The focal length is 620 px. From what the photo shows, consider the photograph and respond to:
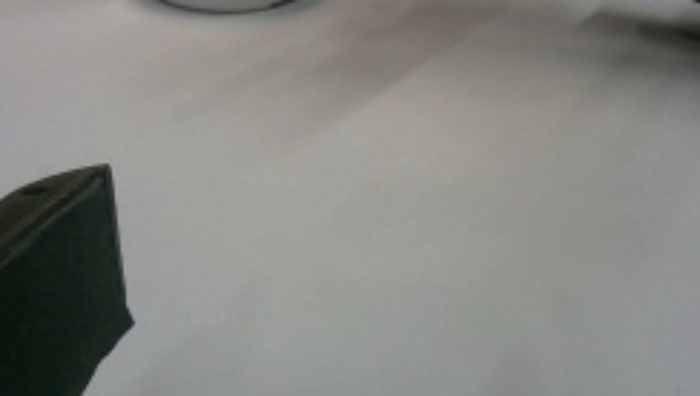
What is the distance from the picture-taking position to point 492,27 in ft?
1.176

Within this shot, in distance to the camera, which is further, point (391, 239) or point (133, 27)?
point (133, 27)

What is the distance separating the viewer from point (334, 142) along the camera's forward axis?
27.1 centimetres

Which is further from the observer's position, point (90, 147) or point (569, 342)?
point (90, 147)

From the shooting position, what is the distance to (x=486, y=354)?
19.3 cm

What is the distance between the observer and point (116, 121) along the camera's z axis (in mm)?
277

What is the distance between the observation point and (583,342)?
0.196 metres

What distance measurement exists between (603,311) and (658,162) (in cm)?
9.6

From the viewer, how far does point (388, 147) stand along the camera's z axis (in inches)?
10.56

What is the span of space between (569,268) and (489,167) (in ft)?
0.192

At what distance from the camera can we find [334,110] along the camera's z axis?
0.945 ft

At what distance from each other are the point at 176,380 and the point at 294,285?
4.7cm

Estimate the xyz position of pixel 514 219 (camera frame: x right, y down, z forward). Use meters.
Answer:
(0.063, 0.008, 0.237)

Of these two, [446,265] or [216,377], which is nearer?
[216,377]

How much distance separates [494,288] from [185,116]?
0.157 m

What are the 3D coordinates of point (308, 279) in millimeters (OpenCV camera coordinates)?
(-14, 27, 213)

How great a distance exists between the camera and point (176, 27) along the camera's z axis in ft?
1.134

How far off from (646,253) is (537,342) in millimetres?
63

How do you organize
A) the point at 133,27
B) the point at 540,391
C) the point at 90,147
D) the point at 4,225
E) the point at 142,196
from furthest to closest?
1. the point at 133,27
2. the point at 90,147
3. the point at 142,196
4. the point at 540,391
5. the point at 4,225

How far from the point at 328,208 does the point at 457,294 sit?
2.38 inches

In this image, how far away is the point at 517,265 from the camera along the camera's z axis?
0.220m

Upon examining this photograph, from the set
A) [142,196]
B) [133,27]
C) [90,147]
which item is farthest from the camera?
[133,27]

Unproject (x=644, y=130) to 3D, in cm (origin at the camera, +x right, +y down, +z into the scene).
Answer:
(13.7, -3.1, 28.4)
